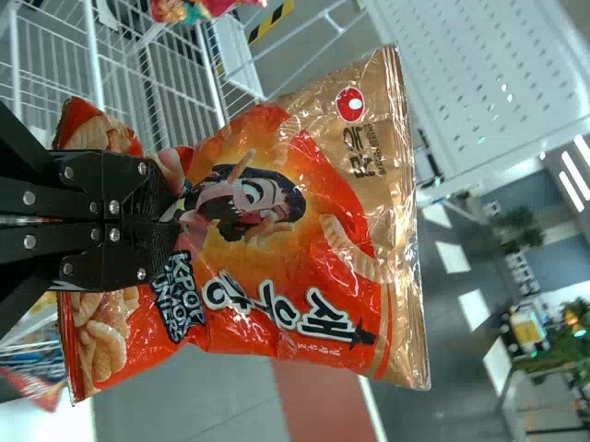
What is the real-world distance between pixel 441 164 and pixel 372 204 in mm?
365

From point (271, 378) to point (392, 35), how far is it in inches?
68.44

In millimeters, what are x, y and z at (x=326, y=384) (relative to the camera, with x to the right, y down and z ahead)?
(167, 1004, 2184)

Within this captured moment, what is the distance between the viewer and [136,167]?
141 millimetres

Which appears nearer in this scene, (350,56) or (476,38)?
(476,38)

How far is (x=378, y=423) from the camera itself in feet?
8.033

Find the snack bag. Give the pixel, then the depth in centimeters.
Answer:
(277, 230), 15.6 centimeters

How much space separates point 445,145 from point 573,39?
0.177 metres

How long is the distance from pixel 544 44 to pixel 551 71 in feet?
0.119

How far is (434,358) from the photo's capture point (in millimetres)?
3741

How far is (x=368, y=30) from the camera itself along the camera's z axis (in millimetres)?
1715

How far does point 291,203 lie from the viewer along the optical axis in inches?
6.04

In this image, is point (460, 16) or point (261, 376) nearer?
point (460, 16)

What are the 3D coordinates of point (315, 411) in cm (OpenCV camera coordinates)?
(9.3, 107.4, 200.9)

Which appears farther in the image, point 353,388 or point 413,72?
point 353,388

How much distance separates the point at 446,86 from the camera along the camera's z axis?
0.487 m

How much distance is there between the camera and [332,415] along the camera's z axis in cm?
211.0

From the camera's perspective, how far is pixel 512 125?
1.439 feet
